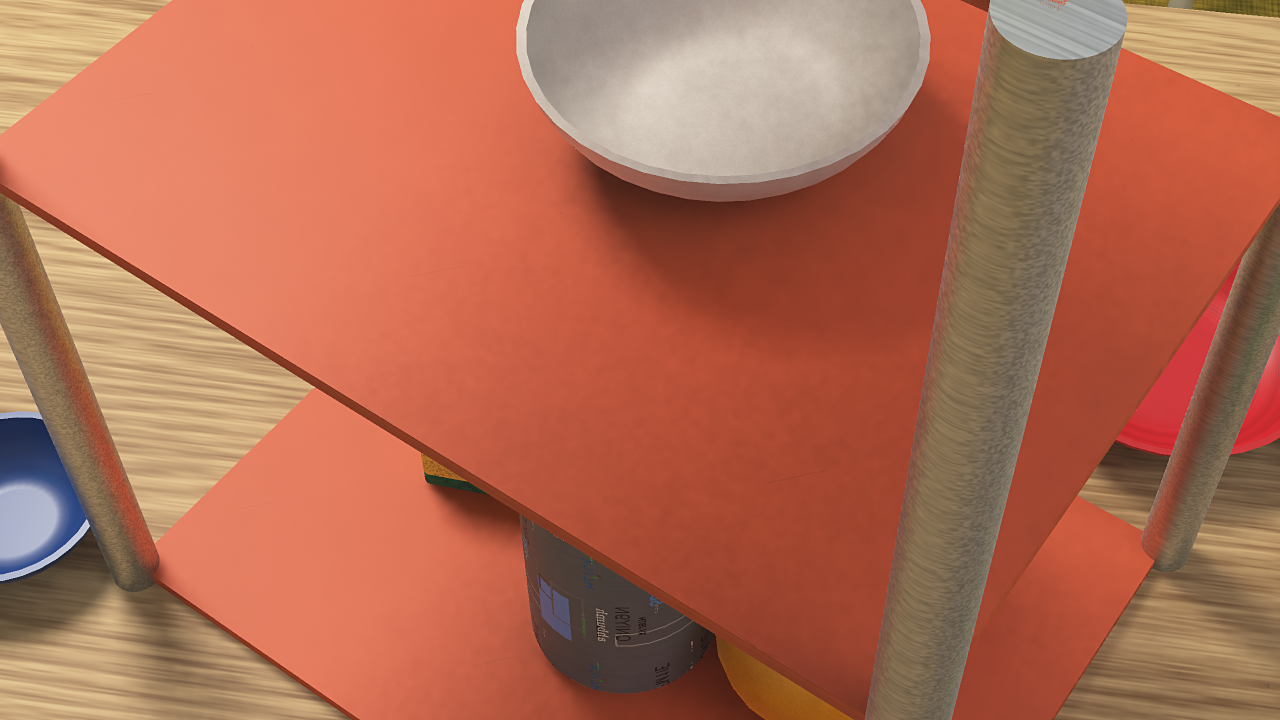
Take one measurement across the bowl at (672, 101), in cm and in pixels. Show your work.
Real span ≈ 10.8 cm
Edge pixels: (536, 101), (911, 101)
Span in pixels = 911 - 536 = 375 px
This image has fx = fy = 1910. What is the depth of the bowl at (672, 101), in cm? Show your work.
Depth = focal length · real span / span in pixels = 1910 · 10.8 / 375 = 55.0 cm
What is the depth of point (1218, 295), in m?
0.85
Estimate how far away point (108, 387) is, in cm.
83.5
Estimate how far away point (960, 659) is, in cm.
41.9
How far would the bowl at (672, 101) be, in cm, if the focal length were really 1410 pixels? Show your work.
Depth = focal length · real span / span in pixels = 1410 · 10.8 / 375 = 40.6 cm
